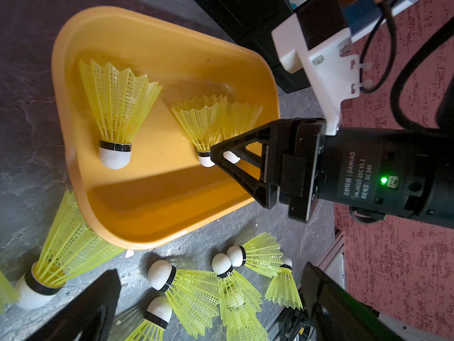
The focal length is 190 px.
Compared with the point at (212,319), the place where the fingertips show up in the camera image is higher.
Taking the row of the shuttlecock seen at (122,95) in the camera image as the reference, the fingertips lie below it.
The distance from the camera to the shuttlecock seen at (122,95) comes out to 14.7 cm.
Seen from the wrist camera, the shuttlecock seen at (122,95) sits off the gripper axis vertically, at 6.9 cm up.
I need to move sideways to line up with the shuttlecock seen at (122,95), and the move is 6.8 cm to the left.
